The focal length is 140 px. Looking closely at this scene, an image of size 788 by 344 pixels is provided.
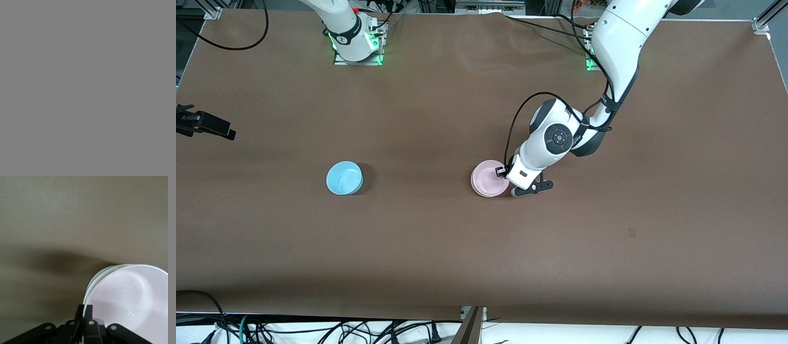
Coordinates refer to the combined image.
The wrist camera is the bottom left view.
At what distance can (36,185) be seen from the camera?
0.17 m

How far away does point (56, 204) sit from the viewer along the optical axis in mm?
177

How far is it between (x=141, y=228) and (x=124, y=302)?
4.62 inches

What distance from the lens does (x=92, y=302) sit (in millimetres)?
192

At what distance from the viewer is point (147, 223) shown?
8.02 inches

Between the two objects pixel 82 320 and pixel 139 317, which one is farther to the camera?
pixel 139 317

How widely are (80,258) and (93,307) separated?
73 mm

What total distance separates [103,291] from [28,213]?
5.69 inches

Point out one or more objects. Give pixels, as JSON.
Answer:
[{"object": "white bowl", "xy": [96, 277]}]

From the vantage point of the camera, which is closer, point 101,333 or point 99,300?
point 101,333

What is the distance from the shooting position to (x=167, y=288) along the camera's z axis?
0.552ft

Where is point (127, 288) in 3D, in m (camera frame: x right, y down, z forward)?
(0.066, 0.043, 0.202)

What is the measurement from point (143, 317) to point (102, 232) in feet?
0.46

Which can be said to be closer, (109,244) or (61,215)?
(61,215)

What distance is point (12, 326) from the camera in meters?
0.21

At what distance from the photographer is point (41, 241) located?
0.18m

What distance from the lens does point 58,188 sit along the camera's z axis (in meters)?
0.17

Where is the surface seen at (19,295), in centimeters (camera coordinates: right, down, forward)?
(-9.0, 5.0, 19.7)
